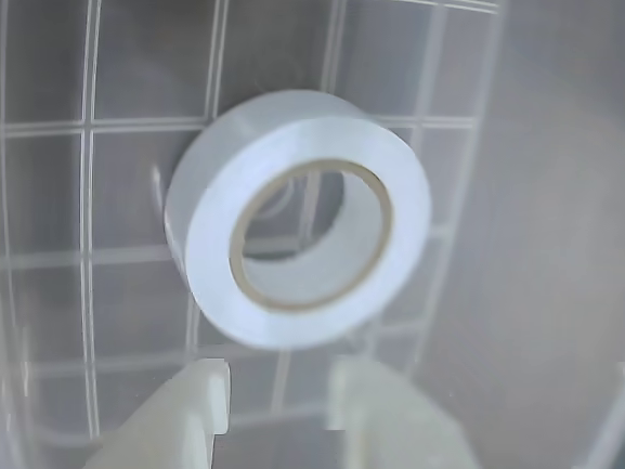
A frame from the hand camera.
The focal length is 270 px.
1. Along the viewing direction, how far away is the surface at (57, 4), in inches? Answer in a sentence.
The distance between the camera and the surface at (57, 4) comes out to 6.4 inches.
2. How far from the surface at (251, 234) is the surface at (57, 4), in inches? Answer in a sentence.
The actual distance between the surface at (57, 4) and the surface at (251, 234) is close to 7.7 inches.
3. Estimate depth: the surface at (251, 234). Answer in inches. Answer in a sentence.
Relative to the camera, the surface at (251, 234) sits at a depth of 8.9 inches.
4. Where along the depth axis is the surface at (333, 43), counting from the camera, in inches? Answer in a sentence.
Along the camera's viewing axis, the surface at (333, 43) is 8.4 inches out.
5. The surface at (412, 140) — depth, in inches? Answer in a sentence.
The z-distance from the camera to the surface at (412, 140) is 9.9 inches.
